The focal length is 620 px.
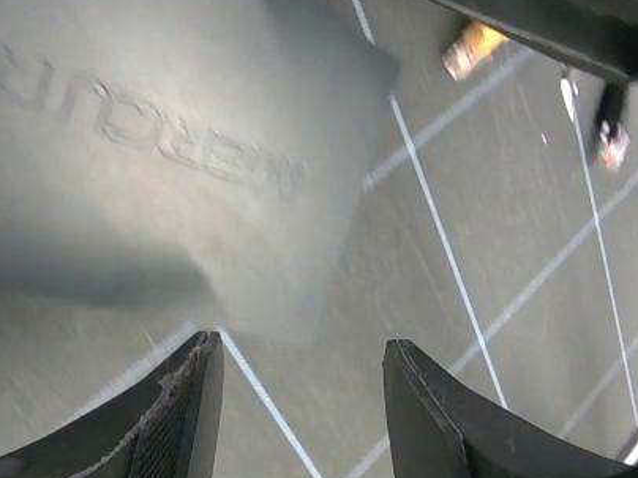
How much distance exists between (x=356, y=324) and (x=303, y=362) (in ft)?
0.090

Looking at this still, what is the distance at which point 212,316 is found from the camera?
0.181 meters

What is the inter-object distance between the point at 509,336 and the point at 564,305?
0.157ft

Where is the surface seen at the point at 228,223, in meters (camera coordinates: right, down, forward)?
(-0.026, -0.004, 0.179)

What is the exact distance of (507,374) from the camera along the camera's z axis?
31.9 cm

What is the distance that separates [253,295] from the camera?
18.8cm

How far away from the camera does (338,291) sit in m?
0.241

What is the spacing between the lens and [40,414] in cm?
18.0

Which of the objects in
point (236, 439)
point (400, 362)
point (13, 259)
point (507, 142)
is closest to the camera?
point (400, 362)

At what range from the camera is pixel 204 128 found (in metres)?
0.170

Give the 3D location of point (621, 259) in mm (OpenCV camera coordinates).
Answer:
(179, 12, 366)

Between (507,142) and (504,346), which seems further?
(504,346)

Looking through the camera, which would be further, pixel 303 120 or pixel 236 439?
pixel 236 439

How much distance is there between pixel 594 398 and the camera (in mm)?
380

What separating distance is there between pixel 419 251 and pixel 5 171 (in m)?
0.168

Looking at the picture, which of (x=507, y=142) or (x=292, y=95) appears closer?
(x=292, y=95)

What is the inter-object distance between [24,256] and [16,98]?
0.037m

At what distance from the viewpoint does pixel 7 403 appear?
174mm

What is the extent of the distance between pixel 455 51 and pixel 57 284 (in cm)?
17.7

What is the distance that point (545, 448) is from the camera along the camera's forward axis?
0.256 feet

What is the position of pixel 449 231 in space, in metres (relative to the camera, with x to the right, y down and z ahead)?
(0.057, -0.003, 0.272)

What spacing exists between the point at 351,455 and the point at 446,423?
185 mm

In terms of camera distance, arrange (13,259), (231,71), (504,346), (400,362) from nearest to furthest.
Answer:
(400,362) < (13,259) < (231,71) < (504,346)
